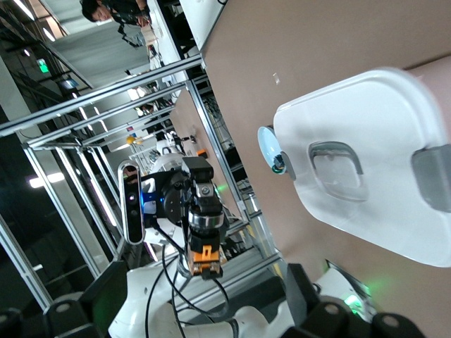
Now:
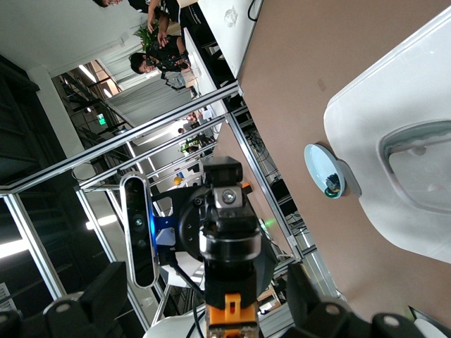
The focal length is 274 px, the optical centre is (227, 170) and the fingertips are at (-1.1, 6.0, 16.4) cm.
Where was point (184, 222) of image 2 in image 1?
[167, 199]
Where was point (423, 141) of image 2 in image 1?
[332, 152]
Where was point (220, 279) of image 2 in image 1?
[200, 237]
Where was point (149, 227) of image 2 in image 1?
[140, 201]
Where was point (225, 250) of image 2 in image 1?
[203, 222]
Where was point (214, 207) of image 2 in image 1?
[196, 196]
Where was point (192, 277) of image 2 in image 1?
[171, 237]
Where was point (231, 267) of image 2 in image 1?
[206, 231]
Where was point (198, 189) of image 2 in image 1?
[175, 173]
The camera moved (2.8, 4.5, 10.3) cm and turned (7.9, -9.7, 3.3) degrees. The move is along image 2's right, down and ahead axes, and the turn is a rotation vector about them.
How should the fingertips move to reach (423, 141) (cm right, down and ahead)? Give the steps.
Match in image 1: (332, 152)
Lens distortion: small
Corrected for the turn = (332, 152) rotated by (-7.9, 9.7, -3.3) degrees = (389, 182)
Shift in y = 182 − 141 = 41 px
Pixels from centre = 182 − 170 = 12 px
Depth = (focal length × move down − pixels from centre × move ahead) ÷ shift = (274 × 4.5 − 12 × 10.3) ÷ 41 = (1233 − 123.6) ÷ 41 = 1109.4 ÷ 41 = 27.1 cm
Right of the camera ≈ 19.7 cm
Down from the camera ≈ -2.8 cm
Offset = (right, down, depth) − fingertips = (19.7, -2.8, 27.1) − (-1.1, 6.0, 16.4) = (20.8, -8.8, 10.7) cm
If I closed now, would that point be between the fingertips? no
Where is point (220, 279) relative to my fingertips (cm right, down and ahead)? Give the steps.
Match in image 1: (200, 237)
Lens distortion: small
Corrected for the turn = (200, 237) rotated by (-7.9, 9.7, -3.3) degrees = (252, 279)
Shift in x = 252 − 220 = 32 px
Pixels from centre = 252 − 227 = 25 px
Depth = (focal length × move right − pixels from centre × move ahead) ÷ shift = (274 × 2.8 − 25 × 10.3) ÷ 32 = (767.2 − 257.5) ÷ 32 = 509.7 ÷ 32 = 15.9 cm
Right of the camera = (x − centre x) × depth ÷ focal length = (220 − 227) × 15.9 ÷ 274 = -0.4 cm
Down from the camera = (y − centre y) × depth ÷ focal length = (279 − 170) × 15.9 ÷ 274 = 6.3 cm
Offset = (right, down, depth) − fingertips = (-0.4, 6.3, 15.9) − (-1.1, 6.0, 16.4) = (0.7, 0.3, -0.5) cm
If I closed now, would that point be between the fingertips? yes
